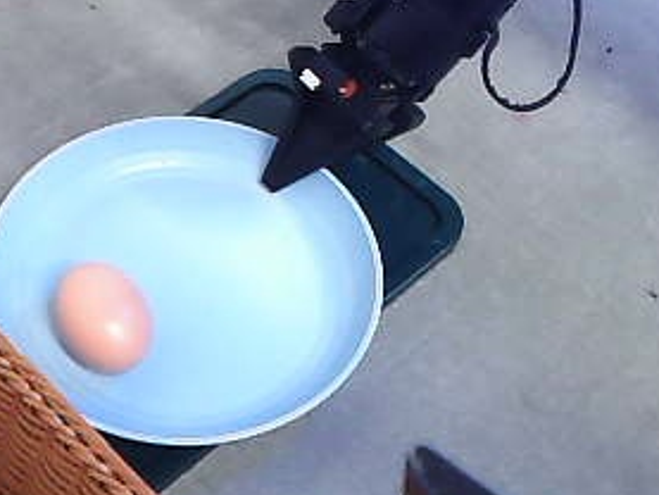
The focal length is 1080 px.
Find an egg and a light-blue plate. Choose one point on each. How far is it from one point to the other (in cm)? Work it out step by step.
Egg: pixel (101, 315), depth ≈ 53.7 cm
Light-blue plate: pixel (260, 282), depth ≈ 58.2 cm
Offset across the image ≈ 8.3 cm
Depth offset = 58.2 - 53.7 = 4.5 cm
Distance = √(offset across the image² + depth offset²) = √(8.3² + 4.5²) = 9.4 cm
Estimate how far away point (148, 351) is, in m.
0.550
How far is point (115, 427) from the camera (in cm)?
50.5
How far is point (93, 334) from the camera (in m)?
0.533
